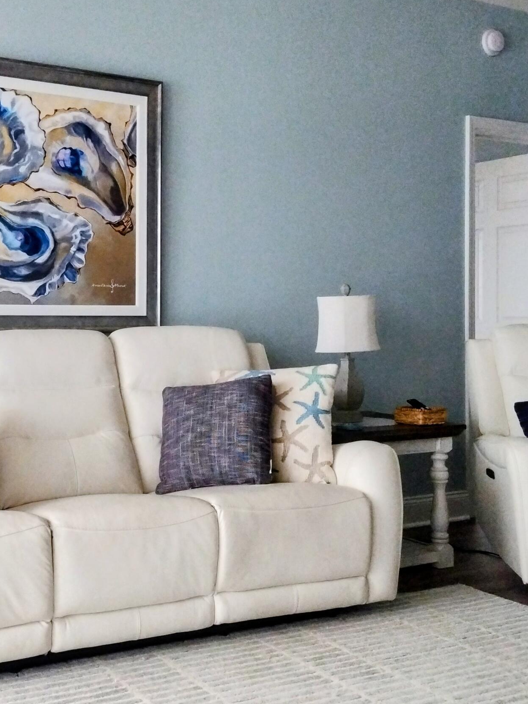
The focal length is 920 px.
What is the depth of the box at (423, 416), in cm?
396.3
